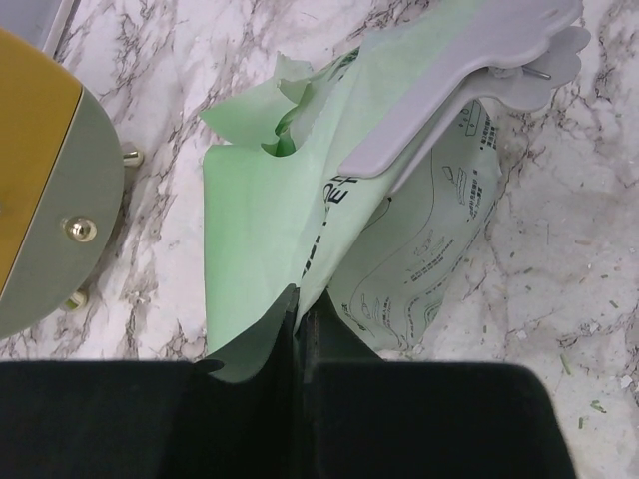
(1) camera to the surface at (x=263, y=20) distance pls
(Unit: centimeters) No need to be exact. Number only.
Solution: 38
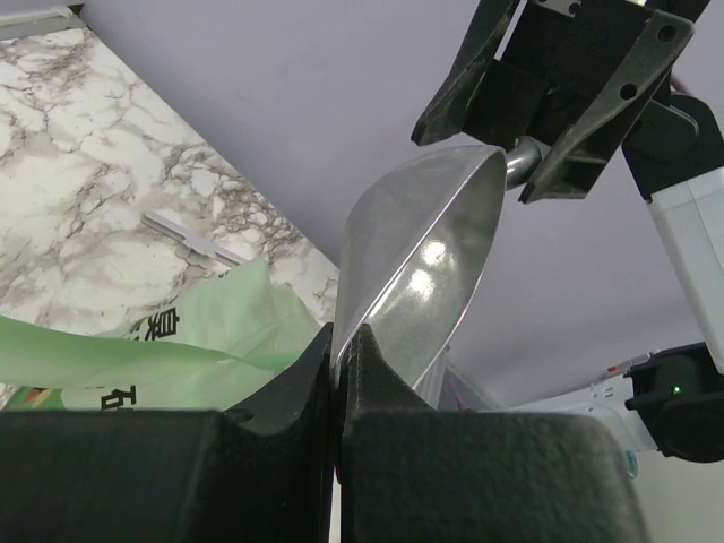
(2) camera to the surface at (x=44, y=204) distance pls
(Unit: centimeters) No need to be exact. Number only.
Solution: 47
